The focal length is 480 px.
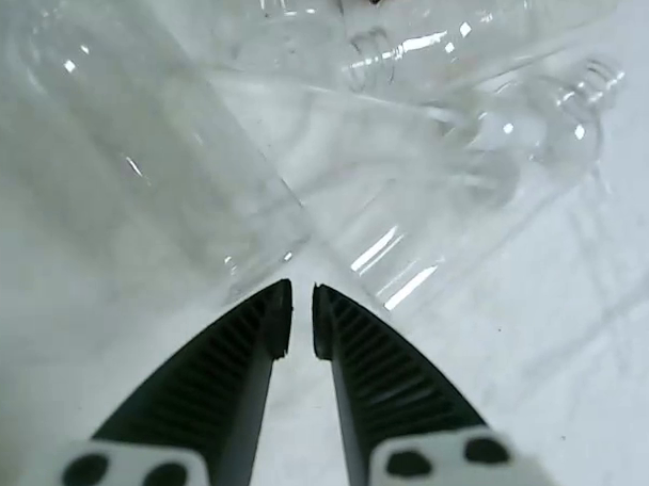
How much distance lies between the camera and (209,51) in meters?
0.197

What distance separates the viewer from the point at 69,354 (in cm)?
17.4

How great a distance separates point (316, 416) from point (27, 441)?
102 mm

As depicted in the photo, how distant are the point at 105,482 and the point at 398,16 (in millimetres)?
215

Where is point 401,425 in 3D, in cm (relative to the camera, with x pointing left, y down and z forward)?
(-1.4, 3.4, 8.8)

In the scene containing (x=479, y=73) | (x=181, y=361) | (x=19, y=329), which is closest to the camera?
(x=181, y=361)

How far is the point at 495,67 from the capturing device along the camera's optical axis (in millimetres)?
238

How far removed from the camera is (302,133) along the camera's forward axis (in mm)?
206

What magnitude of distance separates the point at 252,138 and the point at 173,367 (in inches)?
4.69

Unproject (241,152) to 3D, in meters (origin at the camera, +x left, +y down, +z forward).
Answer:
(0.034, -0.037, 0.198)

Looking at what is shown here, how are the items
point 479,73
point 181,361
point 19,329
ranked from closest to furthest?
point 181,361 < point 19,329 < point 479,73

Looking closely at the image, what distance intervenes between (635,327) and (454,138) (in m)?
0.137

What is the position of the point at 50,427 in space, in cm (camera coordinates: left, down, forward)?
(9.6, 6.5, 17.0)

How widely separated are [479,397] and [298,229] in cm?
11.1

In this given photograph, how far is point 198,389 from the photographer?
3.81 inches

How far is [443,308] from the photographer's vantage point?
21.3cm

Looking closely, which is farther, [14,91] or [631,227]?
[631,227]

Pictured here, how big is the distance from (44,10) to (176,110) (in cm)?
5.6

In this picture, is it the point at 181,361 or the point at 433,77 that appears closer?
the point at 181,361

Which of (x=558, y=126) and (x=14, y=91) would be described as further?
(x=558, y=126)

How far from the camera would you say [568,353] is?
230 millimetres

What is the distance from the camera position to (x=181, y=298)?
0.609 feet

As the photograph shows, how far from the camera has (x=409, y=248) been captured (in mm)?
214
